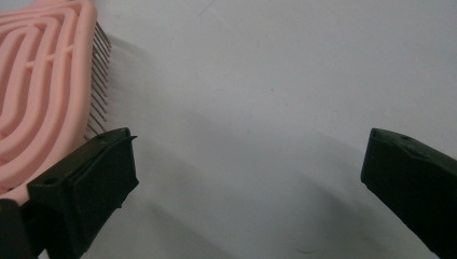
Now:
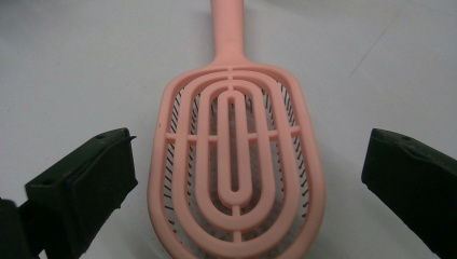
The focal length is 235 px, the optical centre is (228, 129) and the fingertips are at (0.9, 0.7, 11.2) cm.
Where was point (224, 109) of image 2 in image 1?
[9, 45]
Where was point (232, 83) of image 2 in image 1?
[32, 21]
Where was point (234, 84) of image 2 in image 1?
[34, 22]
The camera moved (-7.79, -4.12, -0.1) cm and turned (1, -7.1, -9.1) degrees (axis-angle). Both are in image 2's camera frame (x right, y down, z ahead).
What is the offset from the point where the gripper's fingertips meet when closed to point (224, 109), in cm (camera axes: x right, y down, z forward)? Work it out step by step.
In image 1: (9, 45)
Lens distortion: small
Corrected for the turn = (9, 45) rotated by (-1, 7.1, 9.1) degrees = (73, 29)
Shift in x = 73 - 224 = -151 px
Pixels from centre = 73 - 228 = -155 px
Depth = (focal length × move right - pixels from centre × move ahead) / shift = (235 × (-7.79) - (-155) × (-0.1)) / (-151) = (-1830.65 - 15.5) / (-151) = -1846.15 / (-151) = 12.2 cm
Right of the camera = (x - centre x) × depth / focal length = (224 - 228) × 12.2 / 235 = -0.2 cm
Down from the camera = (y - centre y) × depth / focal length = (109 - 129) × 12.2 / 235 = -1.0 cm
From the fingertips = (right, down, depth) - fingertips = (-0.2, -1.0, 12.2) - (0.9, 0.7, 11.2) = (-1.1, -1.7, 1.0) cm
Would the fingertips close on that exact spot? no
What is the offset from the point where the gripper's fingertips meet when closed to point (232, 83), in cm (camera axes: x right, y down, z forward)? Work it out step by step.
In image 1: (32, 21)
Lens distortion: small
Corrected for the turn = (32, 21) rotated by (-1, 7.1, 9.1) degrees = (95, 10)
Shift in x = 95 - 232 = -137 px
Pixels from centre = 95 - 228 = -133 px
Depth = (focal length × move right - pixels from centre × move ahead) / shift = (235 × (-7.79) - (-133) × (-0.1)) / (-137) = (-1830.65 - 13.3) / (-137) = -1843.95 / (-137) = 13.5 cm
Right of the camera = (x - centre x) × depth / focal length = (232 - 228) × 13.5 / 235 = 0.2 cm
Down from the camera = (y - centre y) × depth / focal length = (83 - 129) × 13.5 / 235 = -2.6 cm
From the fingertips = (right, down, depth) - fingertips = (0.2, -2.6, 13.5) - (0.9, 0.7, 11.2) = (-0.7, -3.3, 2.3) cm
Would the fingertips close on that exact spot? no
